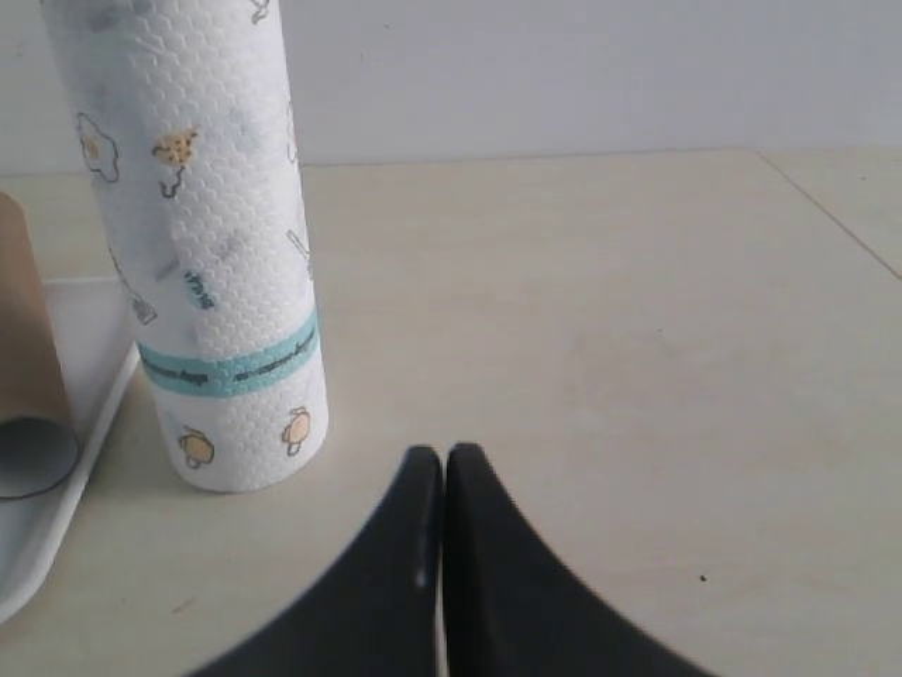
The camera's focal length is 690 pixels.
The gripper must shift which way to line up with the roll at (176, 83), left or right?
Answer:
left
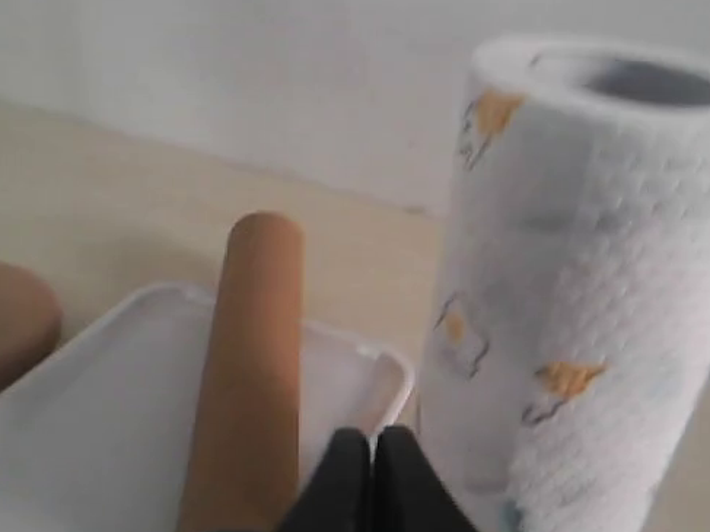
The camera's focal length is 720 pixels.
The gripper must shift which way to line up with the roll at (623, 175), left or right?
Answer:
right
